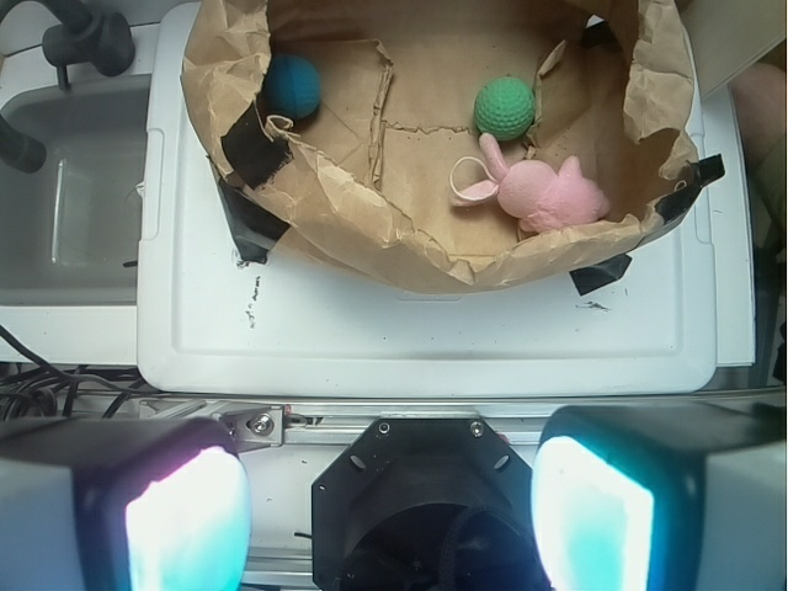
[request] For the grey tub and the green ball at [506, 107], whose distance to the camera is larger?
[reply] The grey tub, it's more distant.
[request] What's the distance between the green ball at [506, 107] and the white plastic lid at [419, 331] (millimeters)?
[reply] They're about 160 mm apart.
[request] I'm trying to tell which is farther from the camera, the brown paper bag or the smaller teal-blue ball at [293, 84].
[reply] It would be the smaller teal-blue ball.
[request] Before I do anything, I need to know how wide the green ball at [506, 107] is. Measure in millimeters.
[reply] About 40 mm, judging by the image.
